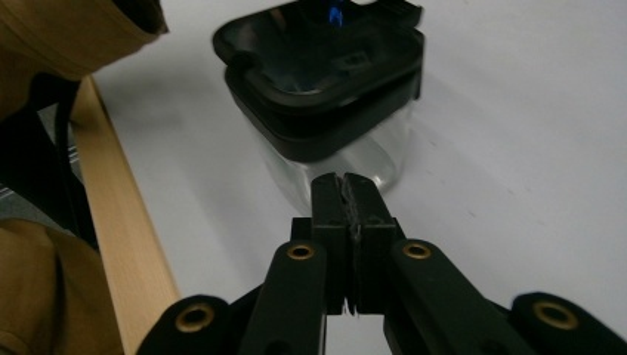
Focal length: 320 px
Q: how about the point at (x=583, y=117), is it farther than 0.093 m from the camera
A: Yes
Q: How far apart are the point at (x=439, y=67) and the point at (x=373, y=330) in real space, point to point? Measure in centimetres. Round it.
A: 20 cm
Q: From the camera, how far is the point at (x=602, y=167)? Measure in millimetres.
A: 187 mm
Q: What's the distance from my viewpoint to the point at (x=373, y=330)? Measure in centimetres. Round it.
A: 16 cm
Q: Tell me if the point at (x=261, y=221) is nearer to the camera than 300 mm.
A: Yes
